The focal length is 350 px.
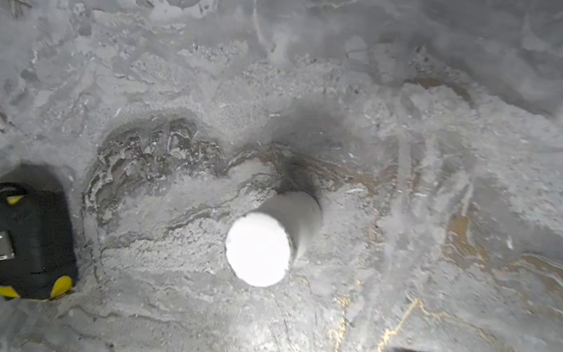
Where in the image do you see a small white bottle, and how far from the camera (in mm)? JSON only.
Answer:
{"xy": [268, 238], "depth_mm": 149}

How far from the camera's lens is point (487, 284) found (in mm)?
191

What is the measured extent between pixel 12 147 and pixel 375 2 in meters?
0.275

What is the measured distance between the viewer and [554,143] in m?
0.179

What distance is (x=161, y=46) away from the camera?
238 millimetres

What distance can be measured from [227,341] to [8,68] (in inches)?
9.59

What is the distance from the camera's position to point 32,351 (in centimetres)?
28.8

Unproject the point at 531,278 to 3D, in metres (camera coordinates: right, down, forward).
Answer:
(0.144, 0.055, 0.185)

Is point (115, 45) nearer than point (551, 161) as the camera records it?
No

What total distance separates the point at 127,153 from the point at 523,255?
0.850 feet

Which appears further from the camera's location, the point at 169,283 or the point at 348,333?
the point at 169,283

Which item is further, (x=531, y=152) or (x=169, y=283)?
(x=169, y=283)

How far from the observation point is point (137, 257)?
0.834 ft

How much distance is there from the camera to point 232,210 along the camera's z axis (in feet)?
0.761

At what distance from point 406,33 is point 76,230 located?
0.851ft

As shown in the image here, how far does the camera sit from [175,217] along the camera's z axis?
0.799ft

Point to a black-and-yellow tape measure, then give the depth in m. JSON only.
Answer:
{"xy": [16, 244], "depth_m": 0.242}

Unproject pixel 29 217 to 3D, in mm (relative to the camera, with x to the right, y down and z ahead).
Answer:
(-168, 28, 241)

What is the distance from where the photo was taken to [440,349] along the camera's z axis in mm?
200
